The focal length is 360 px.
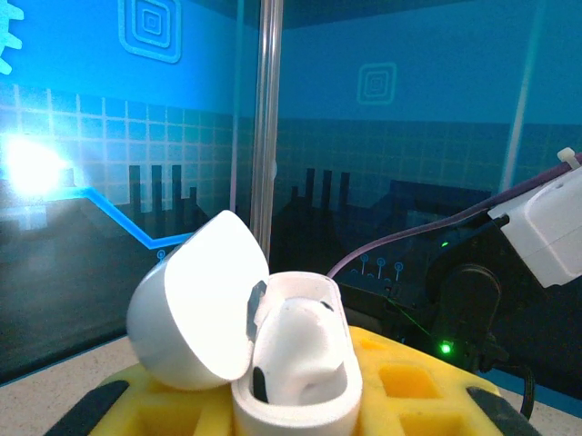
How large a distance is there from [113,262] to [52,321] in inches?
4.80

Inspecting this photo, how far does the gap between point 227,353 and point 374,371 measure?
31 millimetres

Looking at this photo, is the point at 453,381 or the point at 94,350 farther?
the point at 94,350

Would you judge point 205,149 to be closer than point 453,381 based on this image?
No

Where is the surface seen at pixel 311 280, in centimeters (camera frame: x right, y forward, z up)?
(0.6, 9.9, -1.8)

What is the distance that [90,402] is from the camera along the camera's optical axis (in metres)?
0.065

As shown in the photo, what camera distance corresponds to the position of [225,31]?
0.712 meters

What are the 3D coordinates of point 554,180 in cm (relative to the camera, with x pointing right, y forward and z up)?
(16.9, 22.5, 2.4)

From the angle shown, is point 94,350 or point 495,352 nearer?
point 495,352

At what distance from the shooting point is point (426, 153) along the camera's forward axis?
25.02 inches

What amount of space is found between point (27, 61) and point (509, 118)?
2.305ft

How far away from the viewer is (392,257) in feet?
2.281

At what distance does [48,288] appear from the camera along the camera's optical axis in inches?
20.85

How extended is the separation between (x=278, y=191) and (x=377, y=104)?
29.9 centimetres

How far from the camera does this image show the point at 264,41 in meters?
0.774

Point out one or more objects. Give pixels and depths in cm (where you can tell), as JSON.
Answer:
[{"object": "white charging case", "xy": [300, 400]}, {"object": "lid", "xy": [195, 310], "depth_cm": 6.3}]

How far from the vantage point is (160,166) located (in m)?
0.649

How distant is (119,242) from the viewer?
0.609m
